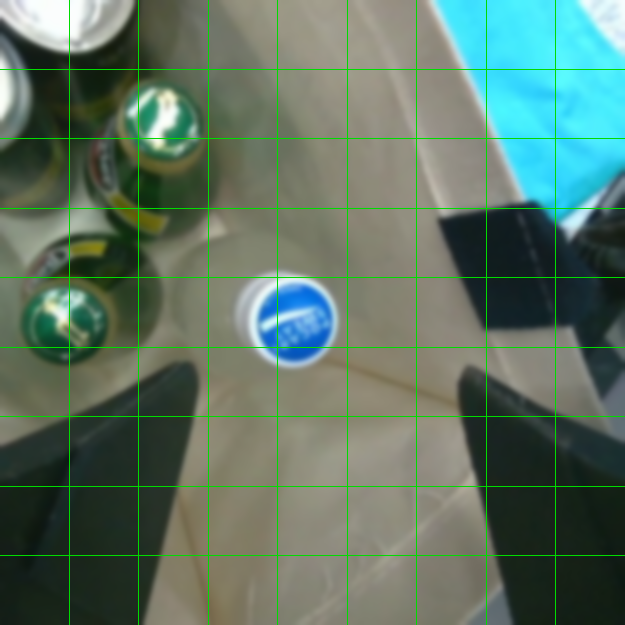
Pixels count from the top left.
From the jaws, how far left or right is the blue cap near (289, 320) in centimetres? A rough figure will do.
left: 1 cm

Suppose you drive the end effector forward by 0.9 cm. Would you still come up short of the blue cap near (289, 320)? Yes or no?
yes

